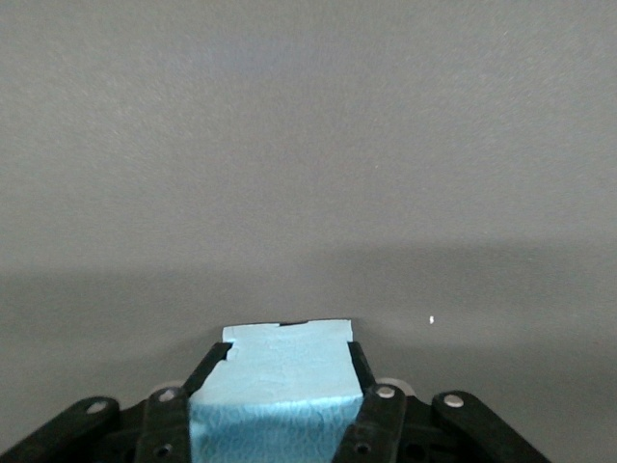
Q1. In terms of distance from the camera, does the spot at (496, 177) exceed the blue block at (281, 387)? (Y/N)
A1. Y

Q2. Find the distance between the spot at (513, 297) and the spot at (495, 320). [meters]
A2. ~0.014 m

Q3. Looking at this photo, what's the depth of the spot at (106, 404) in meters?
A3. ~0.109 m

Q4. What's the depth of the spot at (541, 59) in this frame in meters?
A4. ~0.163 m

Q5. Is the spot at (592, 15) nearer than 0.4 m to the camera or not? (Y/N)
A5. Y

